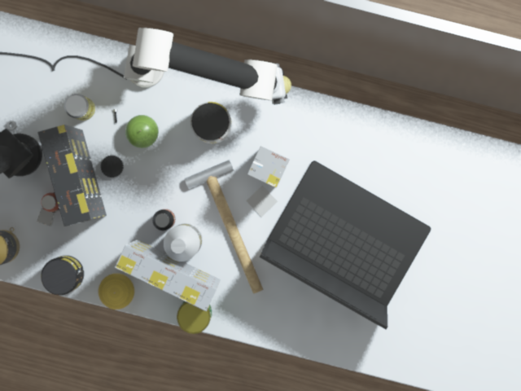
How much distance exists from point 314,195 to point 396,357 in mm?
408

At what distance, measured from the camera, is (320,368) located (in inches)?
161.96

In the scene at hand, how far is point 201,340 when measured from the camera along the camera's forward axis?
13.495 ft

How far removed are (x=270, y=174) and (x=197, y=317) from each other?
1.182 ft

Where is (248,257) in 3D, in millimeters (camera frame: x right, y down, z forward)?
(-26, 139, 3171)

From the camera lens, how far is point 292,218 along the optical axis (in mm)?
3177

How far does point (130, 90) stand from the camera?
3188 millimetres

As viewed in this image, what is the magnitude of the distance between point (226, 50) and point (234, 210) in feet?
3.354

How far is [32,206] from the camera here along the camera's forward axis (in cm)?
319.0

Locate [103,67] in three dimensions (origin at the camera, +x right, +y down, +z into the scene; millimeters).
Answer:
(-353, -289, 3187)

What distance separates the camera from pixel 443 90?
3998 mm

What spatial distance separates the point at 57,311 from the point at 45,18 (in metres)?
0.851

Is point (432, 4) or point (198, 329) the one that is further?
point (432, 4)

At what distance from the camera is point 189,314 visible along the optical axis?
10.113 ft

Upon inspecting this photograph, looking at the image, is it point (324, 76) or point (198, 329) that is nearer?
point (198, 329)

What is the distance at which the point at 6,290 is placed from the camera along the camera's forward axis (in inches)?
161.89

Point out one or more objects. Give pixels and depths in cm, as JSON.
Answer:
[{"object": "hammer", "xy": [226, 217], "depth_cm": 316.5}, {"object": "box", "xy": [268, 166], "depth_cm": 298.7}]

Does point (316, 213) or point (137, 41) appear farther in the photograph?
point (316, 213)
